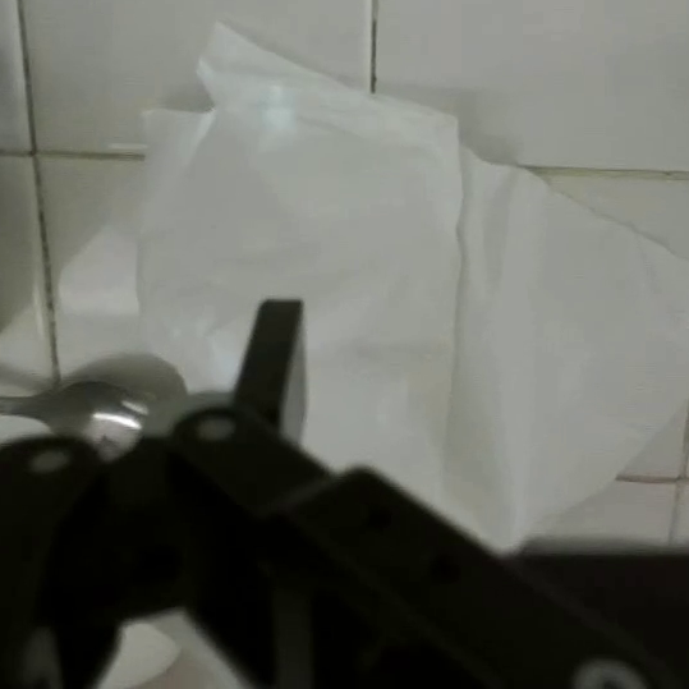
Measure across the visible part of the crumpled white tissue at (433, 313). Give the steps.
Physical span ~ 19.8 cm
Edges: (147, 157), (656, 436)
Apparent span = sqrt((656 - 147)**2 + (436 - 157)**2) = 580 px
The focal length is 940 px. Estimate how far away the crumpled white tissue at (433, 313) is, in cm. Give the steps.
Distance from the camera = focal length * physical span / apparent span = 940 * 19.8 / 580 = 32.1 cm
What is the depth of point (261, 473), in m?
0.106
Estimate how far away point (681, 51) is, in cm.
28.4
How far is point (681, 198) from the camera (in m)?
0.300
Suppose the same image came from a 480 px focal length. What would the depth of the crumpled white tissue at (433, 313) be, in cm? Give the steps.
Distance from the camera = focal length * physical span / apparent span = 480 * 19.8 / 580 = 16.4 cm
